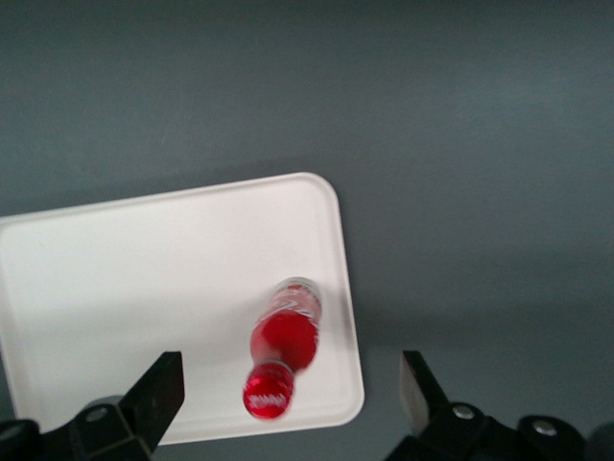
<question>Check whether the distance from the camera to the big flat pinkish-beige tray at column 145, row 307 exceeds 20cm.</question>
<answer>Yes</answer>
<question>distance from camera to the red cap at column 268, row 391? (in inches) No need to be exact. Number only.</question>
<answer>8</answer>
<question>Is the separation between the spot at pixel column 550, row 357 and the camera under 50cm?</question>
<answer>Yes</answer>
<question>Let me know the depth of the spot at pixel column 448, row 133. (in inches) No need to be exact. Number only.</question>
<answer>14</answer>
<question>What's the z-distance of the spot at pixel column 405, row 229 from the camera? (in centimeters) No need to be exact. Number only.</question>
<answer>36</answer>
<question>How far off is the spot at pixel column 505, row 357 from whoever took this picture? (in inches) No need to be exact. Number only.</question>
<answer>15</answer>
